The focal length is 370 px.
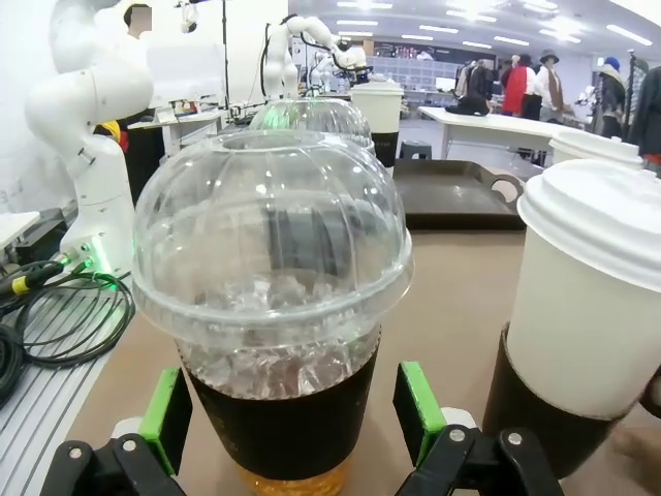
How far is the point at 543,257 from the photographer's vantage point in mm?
110

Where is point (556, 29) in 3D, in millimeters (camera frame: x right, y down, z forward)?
(3683, -3739, 4504)

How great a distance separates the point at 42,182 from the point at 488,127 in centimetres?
328.5

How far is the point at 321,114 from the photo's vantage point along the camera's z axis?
0.23 metres

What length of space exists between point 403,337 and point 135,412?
212 millimetres

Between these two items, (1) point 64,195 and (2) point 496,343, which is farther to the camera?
(1) point 64,195

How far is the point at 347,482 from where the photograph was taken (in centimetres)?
18.3

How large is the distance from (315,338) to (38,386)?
0.53m

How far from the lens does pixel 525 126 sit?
5.598 feet

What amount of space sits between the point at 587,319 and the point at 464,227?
39.6 cm

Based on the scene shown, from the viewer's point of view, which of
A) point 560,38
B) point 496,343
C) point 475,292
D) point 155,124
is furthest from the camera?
point 560,38

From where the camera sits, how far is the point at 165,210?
0.299 ft

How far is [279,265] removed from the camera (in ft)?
0.29

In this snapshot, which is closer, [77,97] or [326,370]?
[326,370]

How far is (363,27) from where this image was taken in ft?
17.22

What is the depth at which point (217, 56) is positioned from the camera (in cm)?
211.8

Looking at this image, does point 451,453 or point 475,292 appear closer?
point 451,453

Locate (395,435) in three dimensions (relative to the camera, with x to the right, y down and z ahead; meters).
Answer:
(0.039, 0.110, 0.211)

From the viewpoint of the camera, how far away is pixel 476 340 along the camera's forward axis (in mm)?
288

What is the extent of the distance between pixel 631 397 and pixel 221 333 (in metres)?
0.15

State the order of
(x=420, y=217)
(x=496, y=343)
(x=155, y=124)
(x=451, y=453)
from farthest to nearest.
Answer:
(x=155, y=124) > (x=420, y=217) > (x=496, y=343) > (x=451, y=453)

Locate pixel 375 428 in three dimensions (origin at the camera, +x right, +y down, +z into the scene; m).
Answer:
(0.028, 0.106, 0.217)

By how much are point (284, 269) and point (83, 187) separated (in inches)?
25.42
